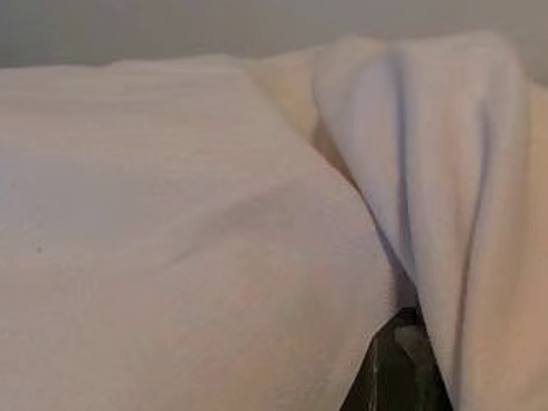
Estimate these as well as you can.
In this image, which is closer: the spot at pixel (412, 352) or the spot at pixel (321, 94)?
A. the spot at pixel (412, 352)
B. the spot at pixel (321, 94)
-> A. the spot at pixel (412, 352)
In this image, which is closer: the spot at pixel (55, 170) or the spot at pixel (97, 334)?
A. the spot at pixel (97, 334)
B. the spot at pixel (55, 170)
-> A. the spot at pixel (97, 334)
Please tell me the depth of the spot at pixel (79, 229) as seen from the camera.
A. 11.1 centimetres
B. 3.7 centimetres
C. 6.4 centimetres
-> A. 11.1 centimetres
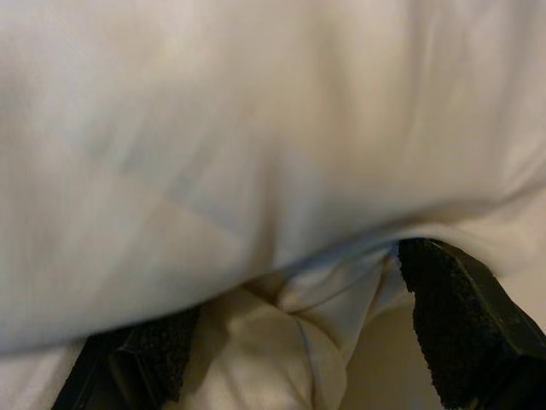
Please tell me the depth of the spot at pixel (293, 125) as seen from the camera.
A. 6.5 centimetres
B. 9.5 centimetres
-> A. 6.5 centimetres
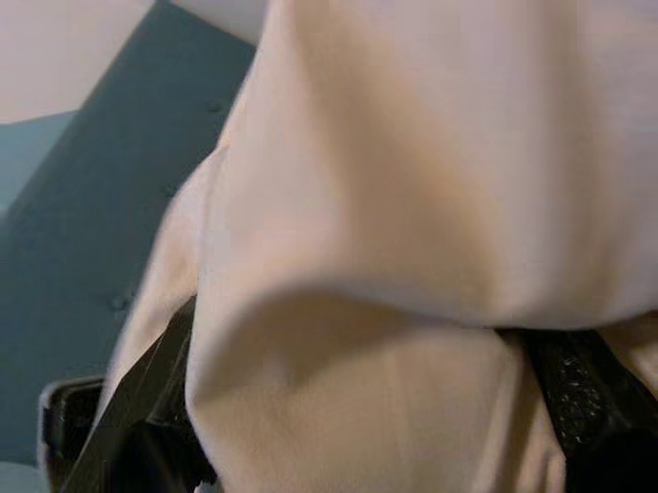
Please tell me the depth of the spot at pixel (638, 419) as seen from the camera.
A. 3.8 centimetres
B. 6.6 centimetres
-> B. 6.6 centimetres
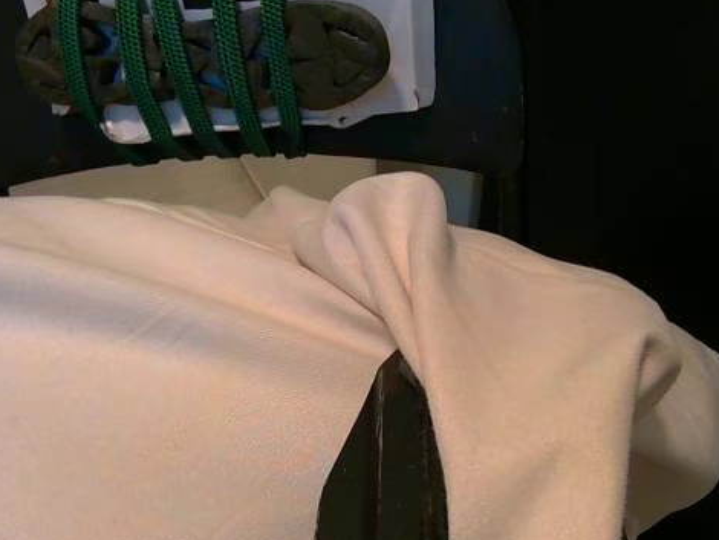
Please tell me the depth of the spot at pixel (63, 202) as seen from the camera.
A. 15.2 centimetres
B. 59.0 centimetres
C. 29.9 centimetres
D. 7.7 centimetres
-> A. 15.2 centimetres
